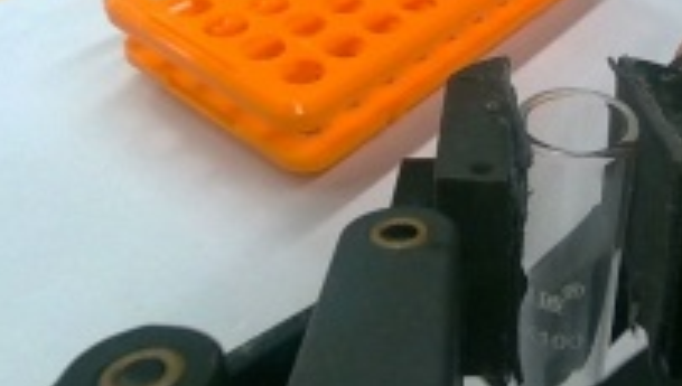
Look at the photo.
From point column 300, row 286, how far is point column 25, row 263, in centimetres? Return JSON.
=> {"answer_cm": 9.9}
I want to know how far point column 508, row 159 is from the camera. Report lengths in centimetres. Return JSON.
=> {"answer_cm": 8.1}
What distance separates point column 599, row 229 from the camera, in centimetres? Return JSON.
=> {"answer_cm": 8.9}
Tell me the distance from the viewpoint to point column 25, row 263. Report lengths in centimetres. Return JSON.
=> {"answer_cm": 29.1}
